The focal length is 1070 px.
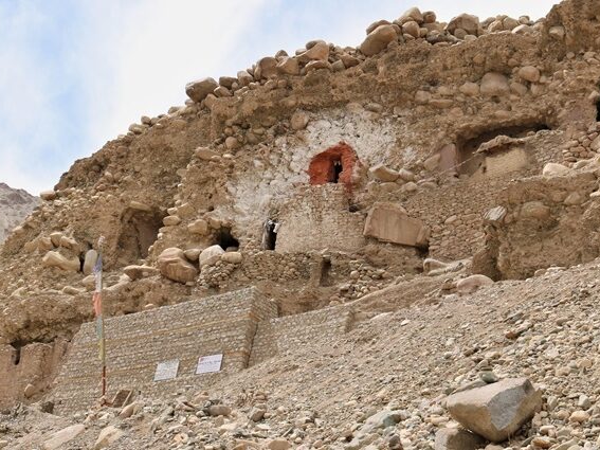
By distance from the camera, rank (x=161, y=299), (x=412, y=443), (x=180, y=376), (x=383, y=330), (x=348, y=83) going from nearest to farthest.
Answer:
1. (x=412, y=443)
2. (x=383, y=330)
3. (x=180, y=376)
4. (x=161, y=299)
5. (x=348, y=83)

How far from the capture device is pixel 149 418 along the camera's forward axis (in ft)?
35.3

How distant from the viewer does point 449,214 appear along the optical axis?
17201 millimetres

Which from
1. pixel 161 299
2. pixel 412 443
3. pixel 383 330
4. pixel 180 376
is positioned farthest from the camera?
pixel 161 299

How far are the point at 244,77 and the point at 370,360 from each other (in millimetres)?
12582

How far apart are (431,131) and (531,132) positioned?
2.10m

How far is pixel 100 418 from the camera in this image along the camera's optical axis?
11748mm

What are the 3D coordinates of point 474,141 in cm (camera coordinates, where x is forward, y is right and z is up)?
(1986, 324, 155)

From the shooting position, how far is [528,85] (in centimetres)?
1965

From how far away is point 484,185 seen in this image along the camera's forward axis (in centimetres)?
1717

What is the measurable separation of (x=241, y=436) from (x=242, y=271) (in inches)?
323

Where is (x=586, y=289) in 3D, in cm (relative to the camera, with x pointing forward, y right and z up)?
(945, 252, -57)

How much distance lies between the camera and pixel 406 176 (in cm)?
1924

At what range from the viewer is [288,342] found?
13.6 meters

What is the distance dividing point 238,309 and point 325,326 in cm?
166

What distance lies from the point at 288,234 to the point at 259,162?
3.27 meters

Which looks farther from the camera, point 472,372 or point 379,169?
point 379,169

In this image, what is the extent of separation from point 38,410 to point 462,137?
9.35 m

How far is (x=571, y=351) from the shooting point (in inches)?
310

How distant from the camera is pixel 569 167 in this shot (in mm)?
15611

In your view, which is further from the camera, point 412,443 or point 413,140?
point 413,140

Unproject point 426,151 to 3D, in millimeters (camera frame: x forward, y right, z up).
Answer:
(19700, 2337, 1344)

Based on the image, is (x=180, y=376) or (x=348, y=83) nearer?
(x=180, y=376)
